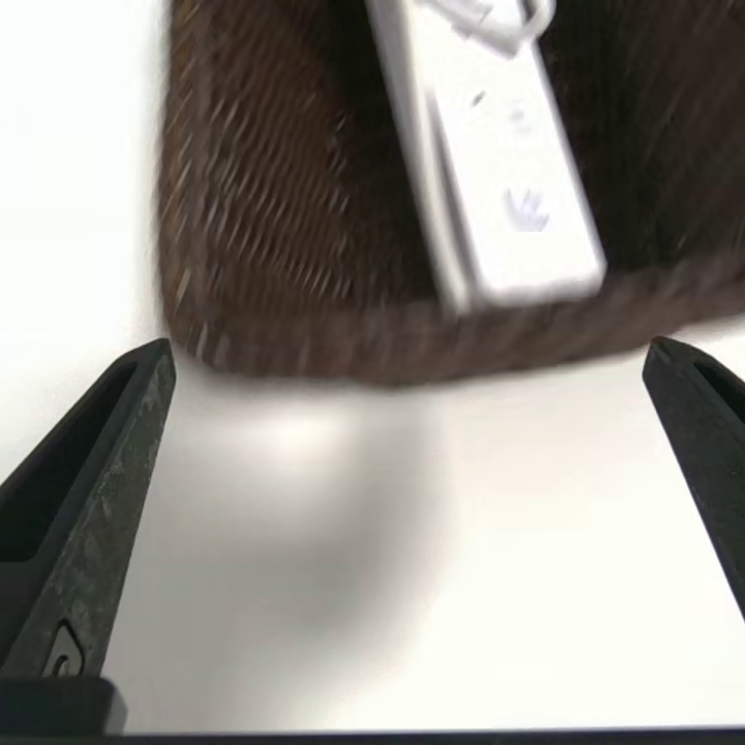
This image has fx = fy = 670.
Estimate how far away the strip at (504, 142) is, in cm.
24.1
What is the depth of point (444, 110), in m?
0.24
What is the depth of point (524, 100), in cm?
24.3
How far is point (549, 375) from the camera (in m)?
0.27
